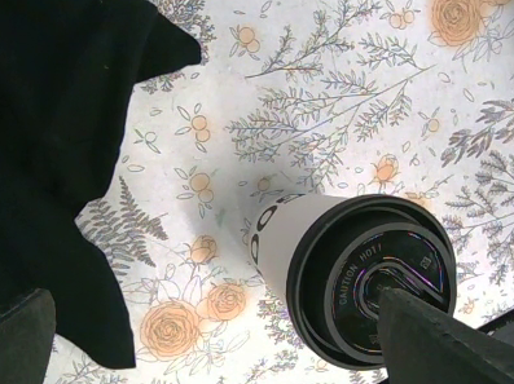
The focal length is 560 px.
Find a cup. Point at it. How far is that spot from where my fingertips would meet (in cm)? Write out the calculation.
Where the fingertips would meet: pixel (218, 294), depth ≈ 14.9 cm
Cup: pixel (339, 250), depth ≈ 25.2 cm
Ahead = object depth − fingertip depth = 25.2 − 14.9 = 10.3 cm
Right of the fingertips ≈ 5.3 cm
Down from the fingertips ≈ -0.7 cm
Distance = √(ahead² + right² + down²) = √(10.3² + 5.3² + (-0.7)²) = 11.6 cm
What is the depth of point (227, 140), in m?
0.35
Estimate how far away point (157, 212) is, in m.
0.35
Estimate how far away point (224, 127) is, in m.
0.35
